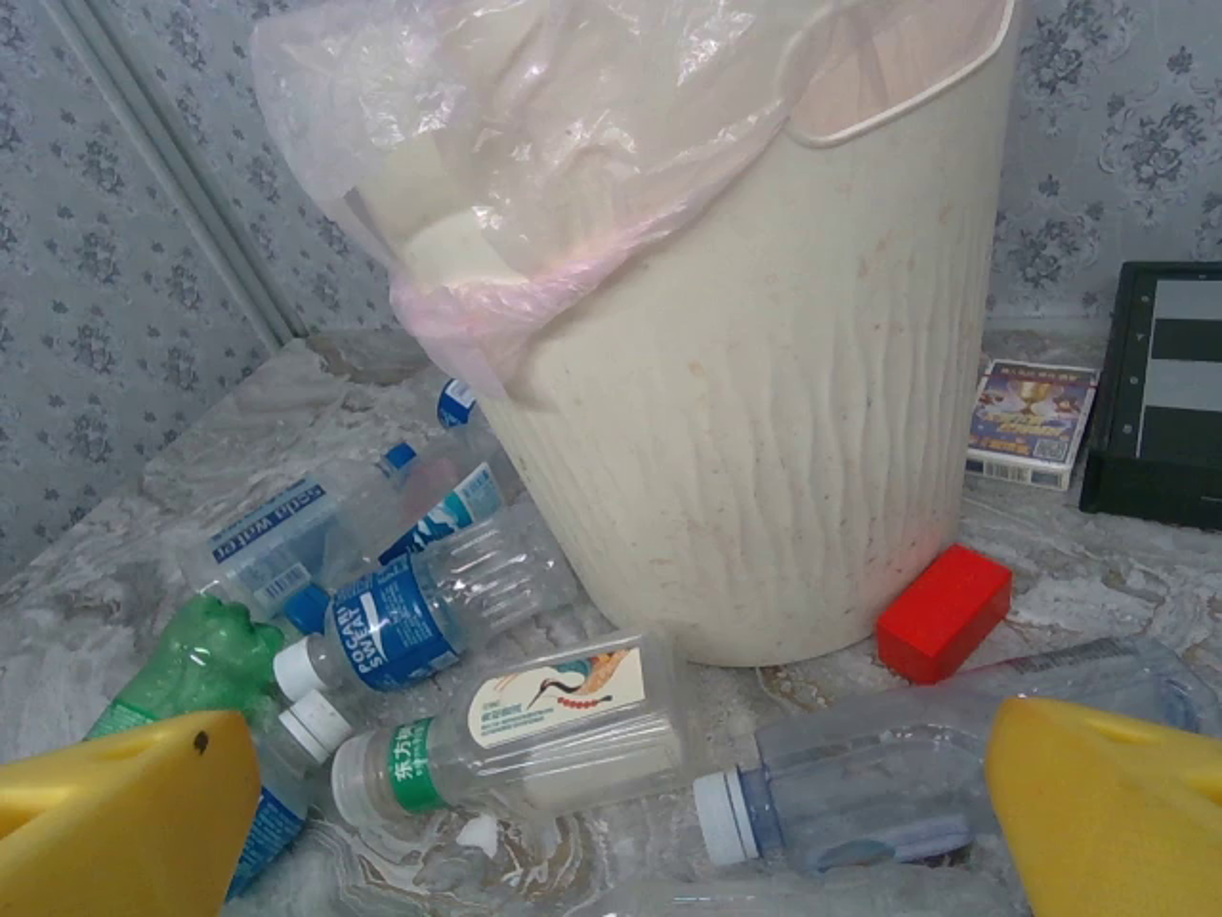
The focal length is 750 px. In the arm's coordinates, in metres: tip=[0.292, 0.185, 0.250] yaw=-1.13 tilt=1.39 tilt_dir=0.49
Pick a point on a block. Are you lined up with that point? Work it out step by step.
Block: pixel (946, 612)
Where the gripper would land if lowered vertically: below the picture
Gap right in the picture ≈ 0.093 m
Gap up in the picture ≈ 0.165 m
Picture right, in the arm's axes = (cos(yaw), sin(yaw)) = (cos(-1.13), sin(-1.13)) = (0.427, -0.904)
Picture up, in the arm's axes = (-sin(yaw), cos(yaw)) = (0.904, 0.427)
Move = gap right * picture right + gap up * picture up = 0.093 * (0.427, -0.904) + 0.165 * (0.904, 0.427) = (0.189, -0.014) m
New position = tip + move = (0.292, 0.185) + (0.189, -0.014) = (0.481, 0.171) m
Distance to move = sqrt(0.189^2 + (-0.014)^2) = 0.190 m
Lined up (within 0.02 m)? 0.190 >= 0.02, so no
